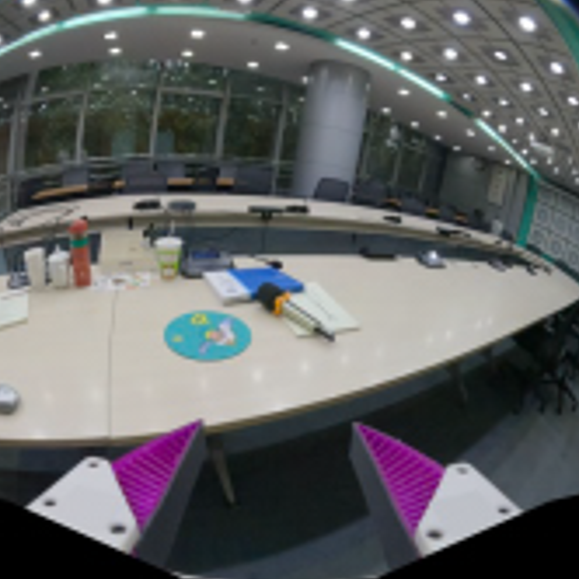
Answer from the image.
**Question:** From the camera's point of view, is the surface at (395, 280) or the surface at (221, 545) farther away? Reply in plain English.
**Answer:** Of the surface at (221, 545) and the surface at (395, 280), the more remote from the camera is the surface at (395, 280).

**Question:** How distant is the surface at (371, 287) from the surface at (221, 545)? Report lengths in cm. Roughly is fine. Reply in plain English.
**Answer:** The actual distance between the surface at (221, 545) and the surface at (371, 287) is close to 121 centimetres.

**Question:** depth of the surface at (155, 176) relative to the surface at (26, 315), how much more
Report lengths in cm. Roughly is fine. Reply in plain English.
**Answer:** In this image, the surface at (155, 176) is behind the surface at (26, 315) by roughly 231 centimetres.

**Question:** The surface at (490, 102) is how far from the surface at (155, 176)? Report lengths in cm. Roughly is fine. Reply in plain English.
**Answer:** From the surface at (155, 176) to the surface at (490, 102) it is 566 centimetres.

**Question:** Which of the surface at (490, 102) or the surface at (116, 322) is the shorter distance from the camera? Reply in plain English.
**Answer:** Of the surface at (490, 102) and the surface at (116, 322), the camera is closer to the surface at (116, 322).

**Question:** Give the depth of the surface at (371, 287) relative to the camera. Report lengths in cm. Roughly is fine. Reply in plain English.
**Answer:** The camera sees the surface at (371, 287) at a depth of 124 centimetres.

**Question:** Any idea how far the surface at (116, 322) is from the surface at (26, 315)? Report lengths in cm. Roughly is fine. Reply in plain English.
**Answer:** The direct distance between the surface at (116, 322) and the surface at (26, 315) works out to 32 centimetres.

